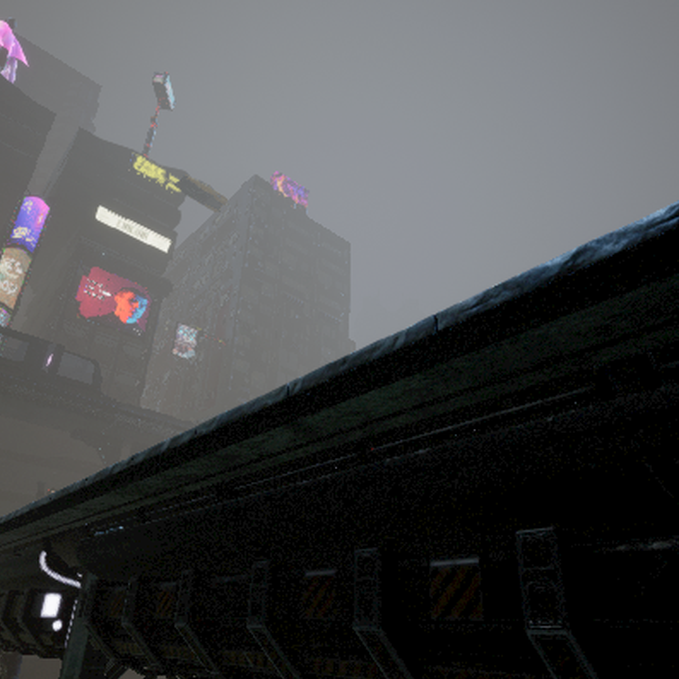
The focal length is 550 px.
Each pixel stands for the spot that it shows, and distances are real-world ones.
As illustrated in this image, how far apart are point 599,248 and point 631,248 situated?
0.52 feet

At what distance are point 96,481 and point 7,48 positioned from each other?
65661 millimetres

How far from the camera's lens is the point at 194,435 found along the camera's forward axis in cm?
449

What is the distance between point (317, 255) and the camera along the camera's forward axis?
245 feet

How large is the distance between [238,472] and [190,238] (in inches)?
3097

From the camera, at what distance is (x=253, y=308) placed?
203ft

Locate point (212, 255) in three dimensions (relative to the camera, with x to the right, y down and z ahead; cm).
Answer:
(-1637, -1078, 7113)

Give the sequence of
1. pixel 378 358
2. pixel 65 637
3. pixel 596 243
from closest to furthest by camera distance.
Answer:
1. pixel 596 243
2. pixel 378 358
3. pixel 65 637

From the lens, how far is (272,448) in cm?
496

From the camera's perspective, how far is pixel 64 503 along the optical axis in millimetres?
7389

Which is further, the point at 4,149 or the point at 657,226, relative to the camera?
the point at 4,149

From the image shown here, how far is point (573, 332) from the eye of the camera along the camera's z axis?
9.71 ft

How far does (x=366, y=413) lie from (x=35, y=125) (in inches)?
2395

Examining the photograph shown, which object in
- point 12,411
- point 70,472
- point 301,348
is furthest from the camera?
point 301,348

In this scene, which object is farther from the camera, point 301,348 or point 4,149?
point 301,348

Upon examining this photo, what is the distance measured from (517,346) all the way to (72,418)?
39167 mm

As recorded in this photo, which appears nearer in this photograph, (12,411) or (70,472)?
(12,411)

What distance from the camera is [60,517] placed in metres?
8.40

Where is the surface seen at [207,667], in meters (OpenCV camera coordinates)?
(-1.35, 3.38, 5.53)

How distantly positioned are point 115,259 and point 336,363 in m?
54.1

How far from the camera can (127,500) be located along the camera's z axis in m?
7.13

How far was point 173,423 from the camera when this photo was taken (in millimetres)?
39668

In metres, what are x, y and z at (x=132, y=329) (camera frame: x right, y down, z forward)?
(-18.82, -0.88, 49.77)
